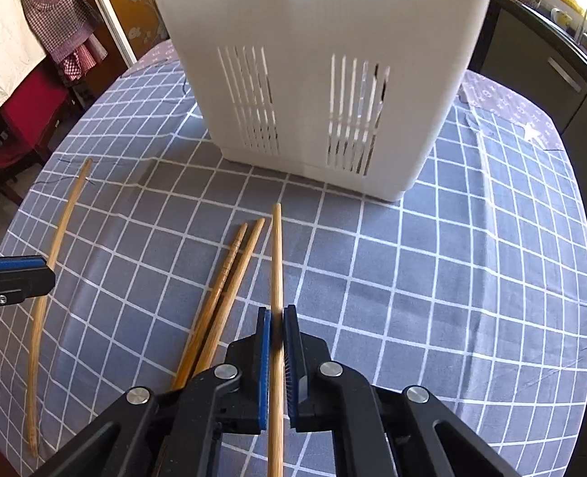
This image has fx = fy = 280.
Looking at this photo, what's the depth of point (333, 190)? Roughly 180 millimeters from the viewpoint.
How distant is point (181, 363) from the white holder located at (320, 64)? Looks like 162 millimeters.
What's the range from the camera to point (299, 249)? It's roughly 163 millimeters from the lens.
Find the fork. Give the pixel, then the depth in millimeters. I can't tell, because I don't see any fork.
